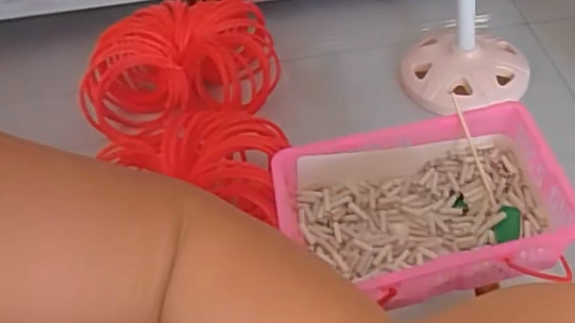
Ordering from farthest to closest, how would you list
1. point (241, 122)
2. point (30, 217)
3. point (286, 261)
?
point (241, 122)
point (286, 261)
point (30, 217)

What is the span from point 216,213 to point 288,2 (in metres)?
1.210

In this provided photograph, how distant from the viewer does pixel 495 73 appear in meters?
1.192

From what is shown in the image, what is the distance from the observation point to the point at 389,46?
1419mm

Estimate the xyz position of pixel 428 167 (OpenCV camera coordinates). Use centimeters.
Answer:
(18.2, 0.8, 76.3)

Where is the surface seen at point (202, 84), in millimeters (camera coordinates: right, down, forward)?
(-170, -166, 1315)

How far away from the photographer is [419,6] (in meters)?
1.502

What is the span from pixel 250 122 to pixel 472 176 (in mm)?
447

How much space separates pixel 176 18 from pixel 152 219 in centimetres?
105.7

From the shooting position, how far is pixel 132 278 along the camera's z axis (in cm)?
31.7

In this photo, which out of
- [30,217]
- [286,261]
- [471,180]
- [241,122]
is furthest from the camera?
[241,122]

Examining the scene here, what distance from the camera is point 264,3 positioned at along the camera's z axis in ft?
4.846

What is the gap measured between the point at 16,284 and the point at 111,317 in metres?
0.053

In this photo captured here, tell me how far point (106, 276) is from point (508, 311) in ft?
0.791

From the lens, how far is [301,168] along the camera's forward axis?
755 millimetres

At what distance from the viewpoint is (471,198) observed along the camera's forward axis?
2.383ft

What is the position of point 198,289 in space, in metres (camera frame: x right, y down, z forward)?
(-0.040, 0.060, 0.317)

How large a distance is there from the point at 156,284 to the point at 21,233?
0.074 meters

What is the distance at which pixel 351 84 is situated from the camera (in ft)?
5.181

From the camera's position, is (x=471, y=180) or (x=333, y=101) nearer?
(x=471, y=180)

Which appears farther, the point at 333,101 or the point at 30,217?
the point at 333,101

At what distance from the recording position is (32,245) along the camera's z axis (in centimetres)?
28.1

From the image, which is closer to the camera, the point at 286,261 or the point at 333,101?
the point at 286,261
